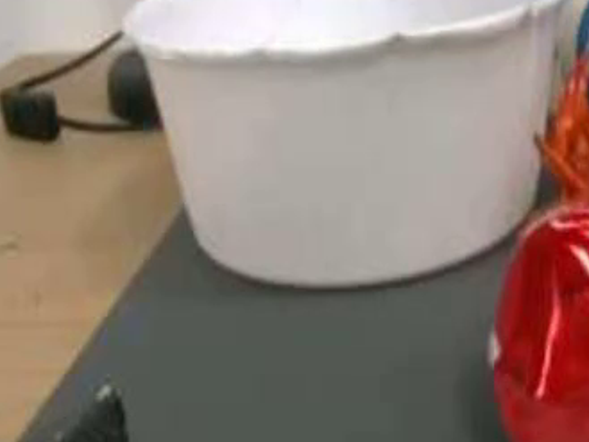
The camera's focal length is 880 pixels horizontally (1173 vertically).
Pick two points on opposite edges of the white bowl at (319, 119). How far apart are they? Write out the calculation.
Actual span ≈ 17.6 cm
Edge pixels: (169, 137), (547, 94)
Span in the image = √((547 - 169)² + (137 - 94)²) = 380 px
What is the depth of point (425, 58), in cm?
35.5
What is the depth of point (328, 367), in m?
0.352
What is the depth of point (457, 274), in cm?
41.0
